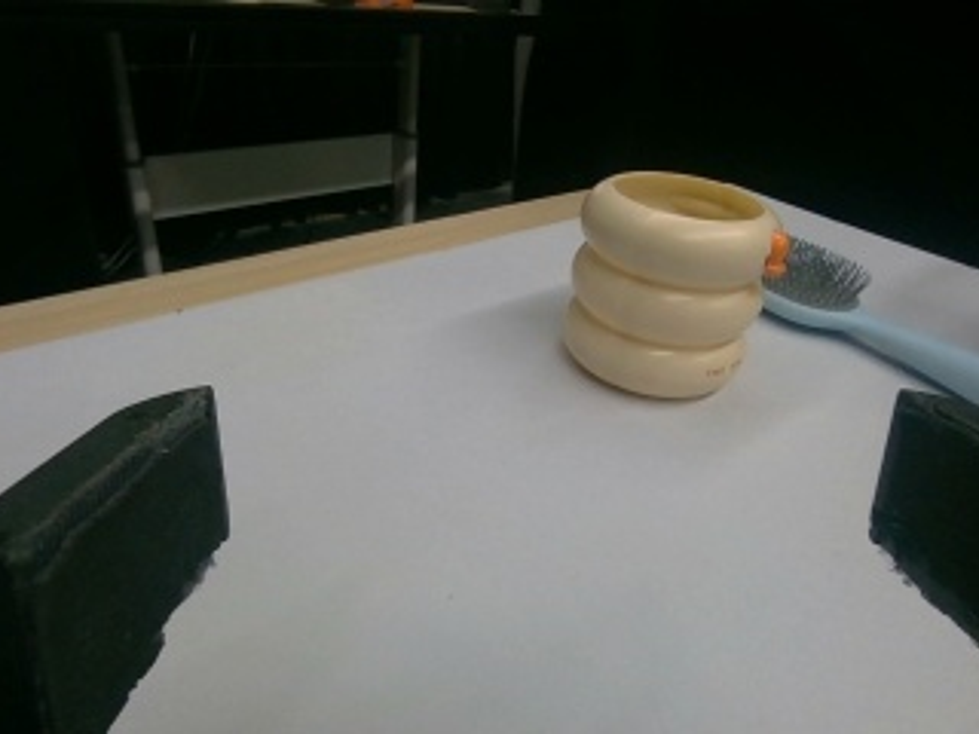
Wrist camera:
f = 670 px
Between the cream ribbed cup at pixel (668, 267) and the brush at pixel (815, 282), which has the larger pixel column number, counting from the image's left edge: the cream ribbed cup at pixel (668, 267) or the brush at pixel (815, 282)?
the brush
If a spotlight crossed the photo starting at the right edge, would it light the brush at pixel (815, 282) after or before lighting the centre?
before
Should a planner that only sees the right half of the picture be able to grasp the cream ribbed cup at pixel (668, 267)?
yes
